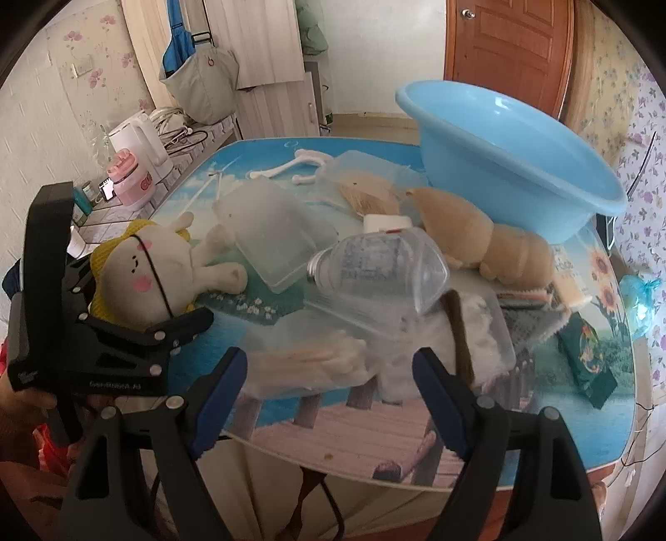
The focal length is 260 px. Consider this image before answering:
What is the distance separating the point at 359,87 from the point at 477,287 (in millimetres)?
1556

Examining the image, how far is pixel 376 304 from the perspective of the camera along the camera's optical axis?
12.9 cm

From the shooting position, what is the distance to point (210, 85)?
604mm

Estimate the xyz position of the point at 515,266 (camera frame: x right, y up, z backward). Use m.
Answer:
(0.120, 0.009, -0.134)

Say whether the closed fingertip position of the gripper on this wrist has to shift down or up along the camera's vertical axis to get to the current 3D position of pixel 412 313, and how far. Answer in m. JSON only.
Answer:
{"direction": "up", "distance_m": 0.020}

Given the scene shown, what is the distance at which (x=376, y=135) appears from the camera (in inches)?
51.98

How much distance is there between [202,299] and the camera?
7.14 inches

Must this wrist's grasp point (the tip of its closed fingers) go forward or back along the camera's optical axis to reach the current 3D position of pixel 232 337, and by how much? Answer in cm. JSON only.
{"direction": "forward", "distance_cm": 3.3}

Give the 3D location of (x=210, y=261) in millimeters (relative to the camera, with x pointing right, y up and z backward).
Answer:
(-85, 14, -169)

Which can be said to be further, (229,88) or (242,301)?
(229,88)

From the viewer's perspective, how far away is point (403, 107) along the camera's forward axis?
156 mm

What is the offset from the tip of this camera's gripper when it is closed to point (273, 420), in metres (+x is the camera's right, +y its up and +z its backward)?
(-0.034, -0.044, 0.000)

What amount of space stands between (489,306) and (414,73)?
1.57 m

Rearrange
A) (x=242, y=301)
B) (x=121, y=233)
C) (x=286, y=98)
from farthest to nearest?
1. (x=286, y=98)
2. (x=121, y=233)
3. (x=242, y=301)

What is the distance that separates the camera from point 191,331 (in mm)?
143

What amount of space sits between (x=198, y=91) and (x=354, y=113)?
1.05 m

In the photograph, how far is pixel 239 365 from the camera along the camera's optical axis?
98mm

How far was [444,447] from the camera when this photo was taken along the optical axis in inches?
4.36

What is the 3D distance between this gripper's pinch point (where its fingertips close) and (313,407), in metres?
0.04

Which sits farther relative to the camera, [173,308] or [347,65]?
[347,65]

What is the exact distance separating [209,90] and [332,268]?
2.957 ft

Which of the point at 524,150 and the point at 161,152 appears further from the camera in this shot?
the point at 161,152

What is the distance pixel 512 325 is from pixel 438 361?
70mm

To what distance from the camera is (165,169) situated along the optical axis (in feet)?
1.79

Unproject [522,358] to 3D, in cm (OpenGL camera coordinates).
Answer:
(13.0, -5.2, -13.1)

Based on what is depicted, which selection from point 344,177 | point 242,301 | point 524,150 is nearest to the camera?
point 242,301

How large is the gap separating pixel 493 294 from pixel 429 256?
0.163ft
